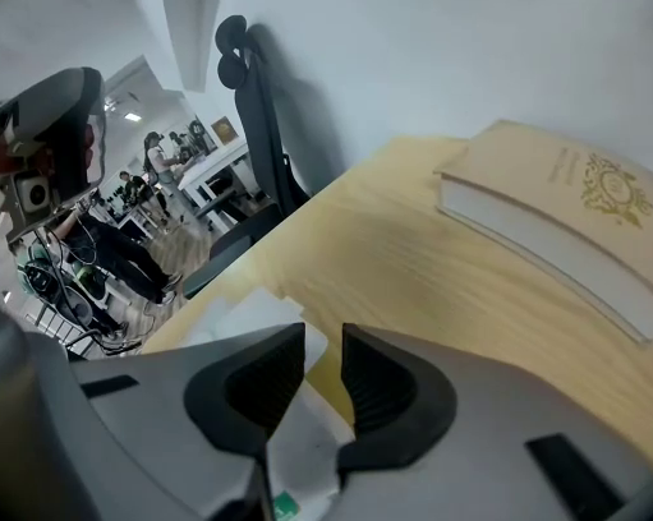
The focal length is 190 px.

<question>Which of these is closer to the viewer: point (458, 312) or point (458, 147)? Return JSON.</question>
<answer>{"result": "point (458, 312)"}</answer>
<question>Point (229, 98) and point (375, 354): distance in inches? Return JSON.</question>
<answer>{"result_in": 62.4}</answer>
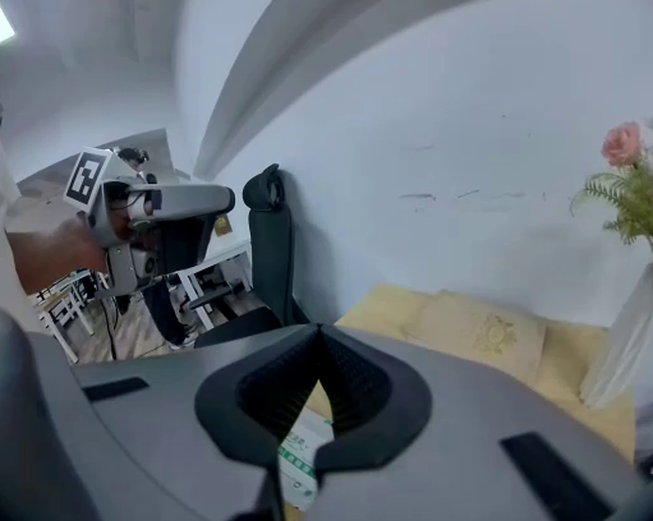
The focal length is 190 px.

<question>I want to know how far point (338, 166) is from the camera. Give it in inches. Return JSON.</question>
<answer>{"result_in": 20.0}</answer>
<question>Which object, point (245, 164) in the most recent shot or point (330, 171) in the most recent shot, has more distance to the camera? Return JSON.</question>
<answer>{"result": "point (245, 164) in the most recent shot"}</answer>
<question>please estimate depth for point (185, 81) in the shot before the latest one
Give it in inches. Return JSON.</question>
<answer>{"result_in": 41.6}</answer>
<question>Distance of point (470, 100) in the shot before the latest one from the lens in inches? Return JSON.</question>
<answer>{"result_in": 6.8}</answer>
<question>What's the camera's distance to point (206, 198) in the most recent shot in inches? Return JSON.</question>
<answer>{"result_in": 6.5}</answer>
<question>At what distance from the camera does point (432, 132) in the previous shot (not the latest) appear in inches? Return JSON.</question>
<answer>{"result_in": 10.3}</answer>
